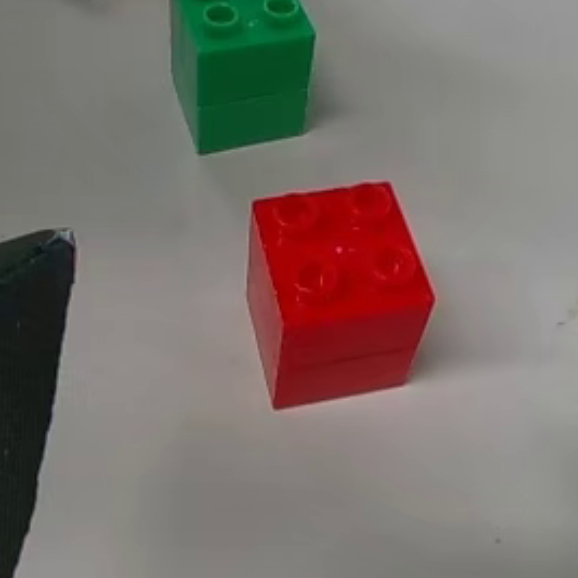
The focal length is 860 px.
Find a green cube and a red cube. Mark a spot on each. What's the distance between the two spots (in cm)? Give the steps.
Green cube: at (243, 37), depth ~ 19.8 cm
Red cube: at (338, 293), depth ~ 15.4 cm
Gap in the image plane ~ 5.6 cm
Depth gap = 19.8 - 15.4 = 4.4 cm
Total distance = sqrt(gap in the image plane**2 + depth gap**2) = sqrt(5.6**2 + 4.4**2) = 7.1 cm
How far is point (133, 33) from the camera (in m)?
0.25
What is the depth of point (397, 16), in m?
0.26
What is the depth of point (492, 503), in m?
0.17
